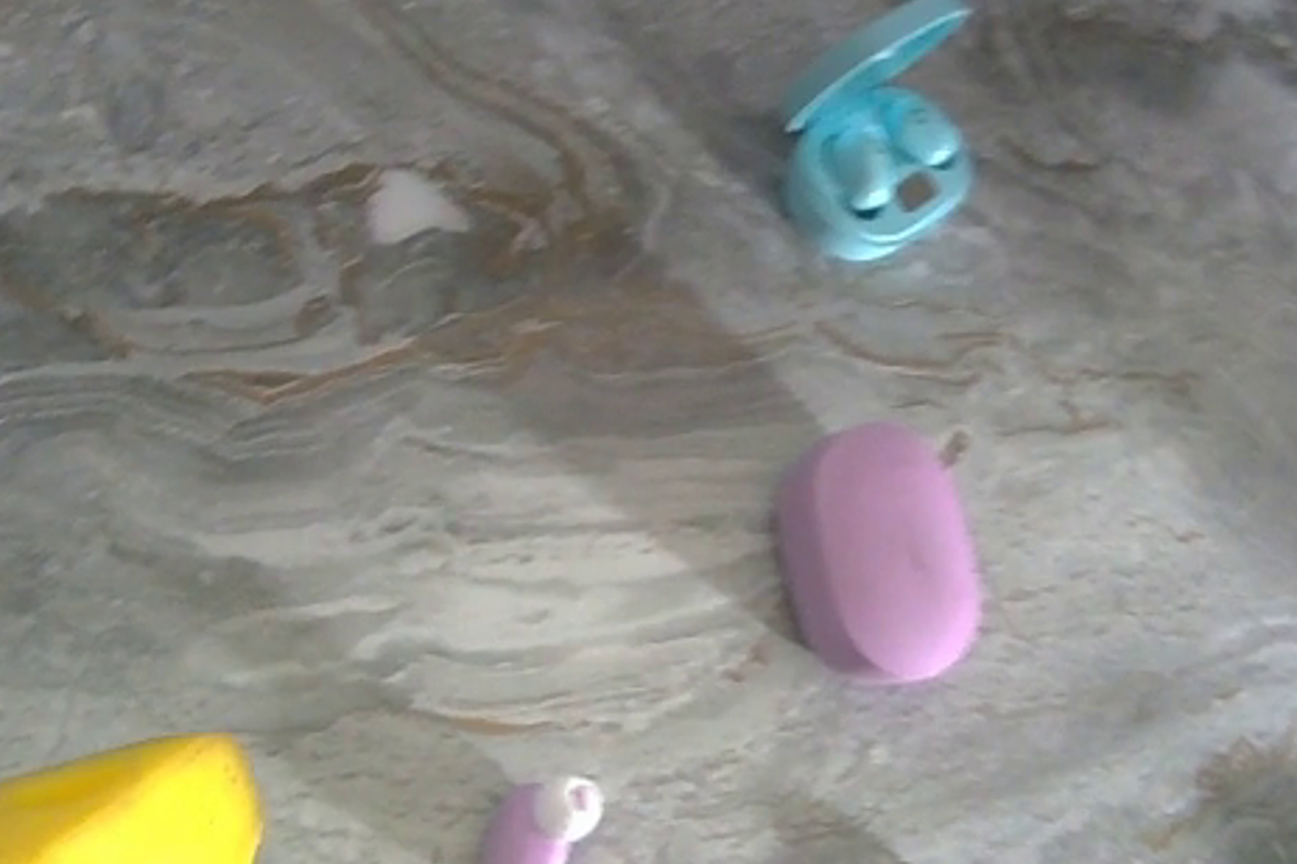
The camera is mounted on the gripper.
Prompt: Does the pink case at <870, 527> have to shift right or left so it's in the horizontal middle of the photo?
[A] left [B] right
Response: A

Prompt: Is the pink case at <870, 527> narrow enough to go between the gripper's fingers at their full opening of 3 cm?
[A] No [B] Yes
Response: A

